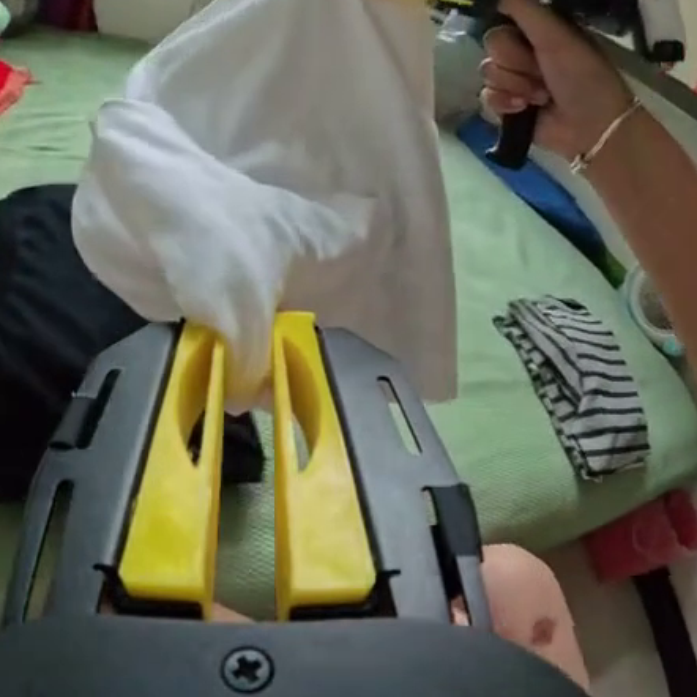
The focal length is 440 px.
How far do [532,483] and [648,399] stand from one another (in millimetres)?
558

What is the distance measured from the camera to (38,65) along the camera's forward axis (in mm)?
816

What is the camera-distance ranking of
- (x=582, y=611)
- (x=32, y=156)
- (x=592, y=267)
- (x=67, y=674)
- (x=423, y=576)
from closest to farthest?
(x=67, y=674), (x=423, y=576), (x=32, y=156), (x=582, y=611), (x=592, y=267)

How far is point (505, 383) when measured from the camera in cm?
72.6

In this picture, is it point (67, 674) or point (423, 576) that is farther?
point (423, 576)

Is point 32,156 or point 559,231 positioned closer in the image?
point 32,156

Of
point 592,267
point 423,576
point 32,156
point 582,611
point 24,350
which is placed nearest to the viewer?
point 423,576

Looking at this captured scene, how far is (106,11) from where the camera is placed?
3.475 feet

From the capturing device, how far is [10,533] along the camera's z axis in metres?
0.291

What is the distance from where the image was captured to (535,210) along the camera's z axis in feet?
4.845

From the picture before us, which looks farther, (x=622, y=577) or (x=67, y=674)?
(x=622, y=577)

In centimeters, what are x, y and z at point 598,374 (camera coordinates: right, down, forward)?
(46.3, 4.9, 76.3)

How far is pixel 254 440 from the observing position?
41.4 centimetres

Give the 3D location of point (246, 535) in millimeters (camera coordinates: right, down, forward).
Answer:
(-97, 189, 416)

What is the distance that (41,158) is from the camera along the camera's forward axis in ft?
1.985

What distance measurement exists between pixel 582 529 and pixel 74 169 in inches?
42.06

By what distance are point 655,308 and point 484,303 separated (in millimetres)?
750

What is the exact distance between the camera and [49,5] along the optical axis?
3.072 ft

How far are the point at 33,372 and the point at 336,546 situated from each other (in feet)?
1.113

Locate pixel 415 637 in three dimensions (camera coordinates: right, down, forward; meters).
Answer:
(0.011, 0.039, 0.054)

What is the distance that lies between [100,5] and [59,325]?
1.422m

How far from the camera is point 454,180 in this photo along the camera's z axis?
133.1cm
